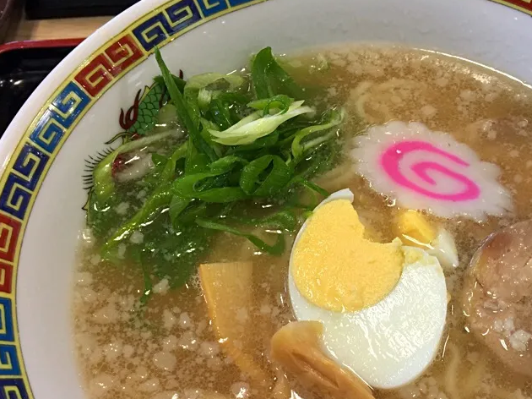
<question>Need depth of the halved boiled egg from the camera. (in cm) Answer in JSON.</question>
<answer>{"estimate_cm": 21.1}</answer>
<question>Wider than 1.4 centimeters? I mean the halved boiled egg. Answer in JSON.</question>
<answer>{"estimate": true}</answer>
<question>What's the length of the vector from the bamboo shoot strip at (345, 397) to the halved boiled egg at (367, 296) in cm? Answer in JSON.</question>
<answer>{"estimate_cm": 2.9}</answer>
<question>More than 1.3 centimeters wide: is that true of the egg yolk at (343, 260)? Answer in JSON.</question>
<answer>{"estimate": true}</answer>
